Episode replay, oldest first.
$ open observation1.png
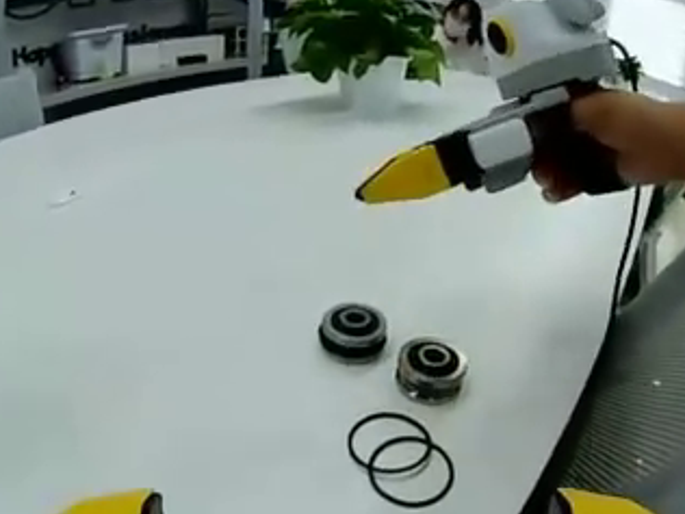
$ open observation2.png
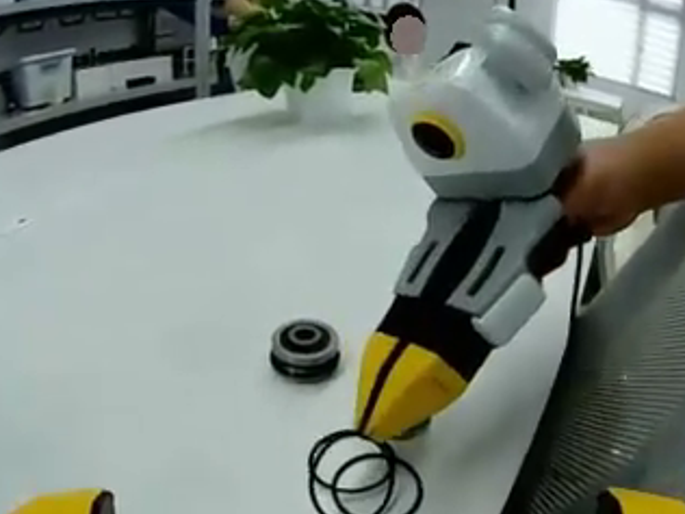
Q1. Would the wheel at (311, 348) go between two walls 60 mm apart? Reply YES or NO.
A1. YES

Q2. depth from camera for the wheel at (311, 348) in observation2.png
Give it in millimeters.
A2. ~272 mm

